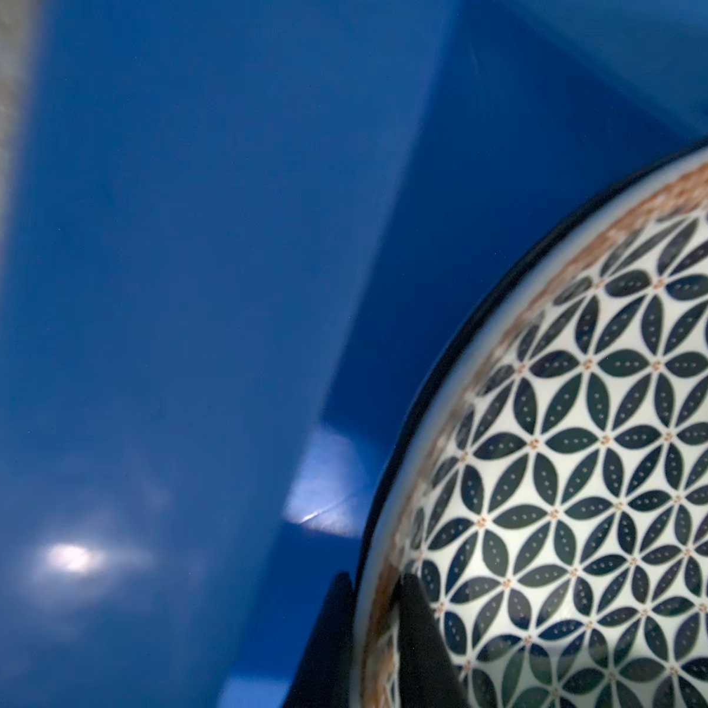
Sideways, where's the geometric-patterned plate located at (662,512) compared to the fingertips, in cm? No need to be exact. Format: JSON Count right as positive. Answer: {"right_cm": 11}
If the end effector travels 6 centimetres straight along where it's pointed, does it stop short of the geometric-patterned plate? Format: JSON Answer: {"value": false}
